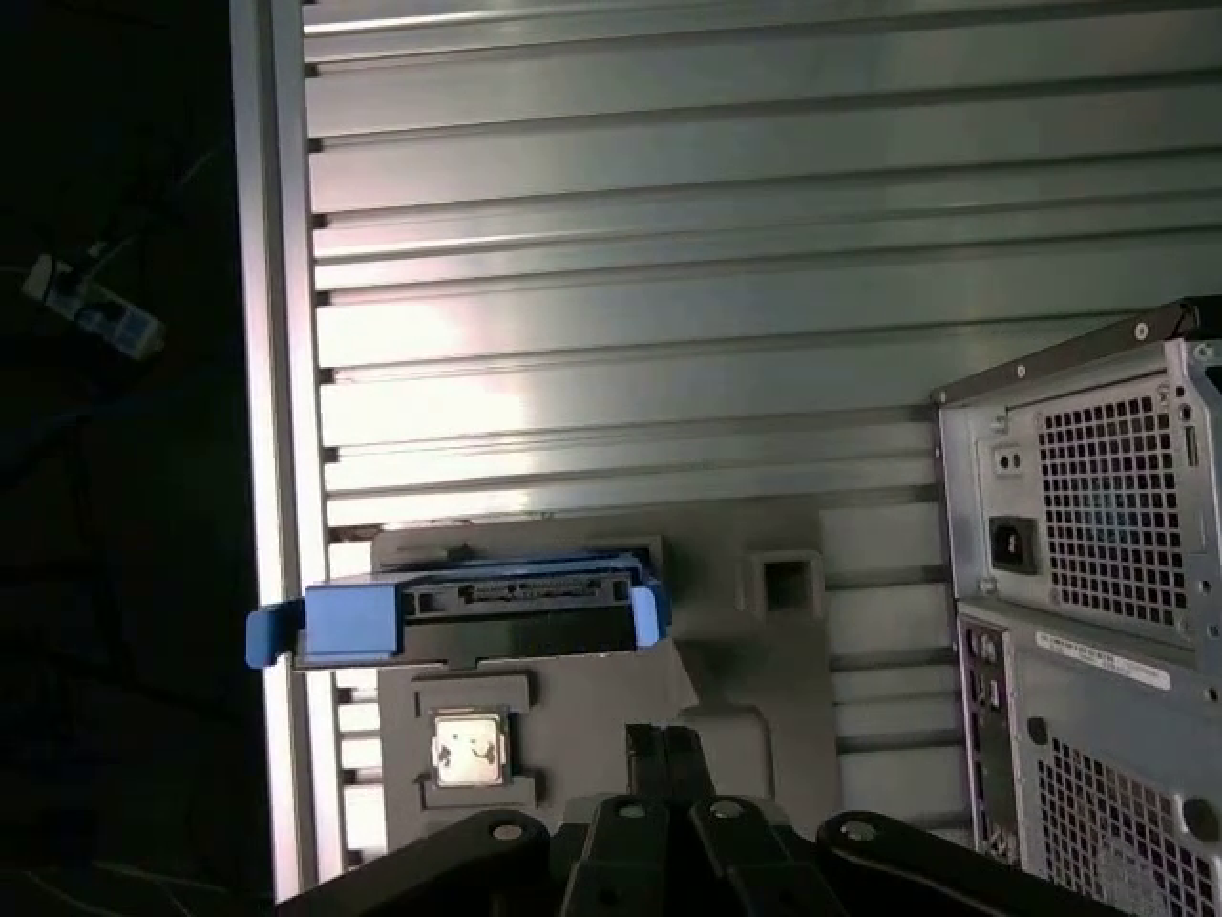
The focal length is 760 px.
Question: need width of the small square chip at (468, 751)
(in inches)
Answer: about 1.5 inches

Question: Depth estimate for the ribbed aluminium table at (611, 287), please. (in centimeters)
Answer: about 37.6 centimeters

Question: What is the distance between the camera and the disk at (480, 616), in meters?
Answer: about 0.218 meters

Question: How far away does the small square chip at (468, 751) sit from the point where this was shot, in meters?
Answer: about 0.347 meters

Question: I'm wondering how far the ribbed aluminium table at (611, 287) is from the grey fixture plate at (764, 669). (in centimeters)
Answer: about 20.1 centimeters

